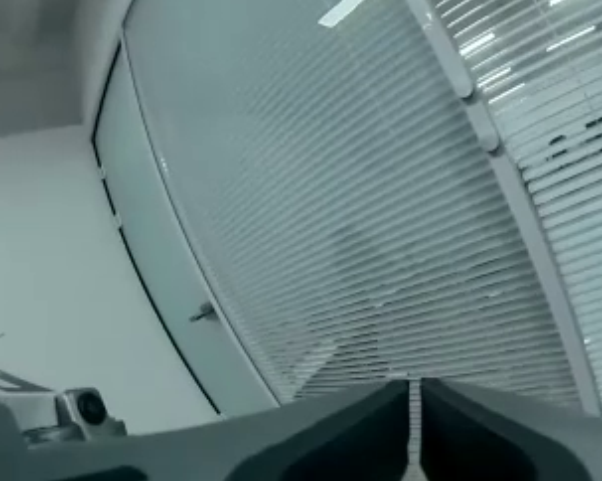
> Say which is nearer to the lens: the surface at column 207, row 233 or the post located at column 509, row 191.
The post located at column 509, row 191, I think.
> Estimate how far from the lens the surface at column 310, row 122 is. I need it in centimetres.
About 70.3 centimetres.
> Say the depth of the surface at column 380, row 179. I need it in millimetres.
I'd estimate 619 millimetres.
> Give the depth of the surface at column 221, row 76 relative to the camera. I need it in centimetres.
Approximately 88.7 centimetres.
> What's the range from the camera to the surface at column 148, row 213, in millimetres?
Estimated at 1610 millimetres.
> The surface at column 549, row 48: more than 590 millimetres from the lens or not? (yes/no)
No
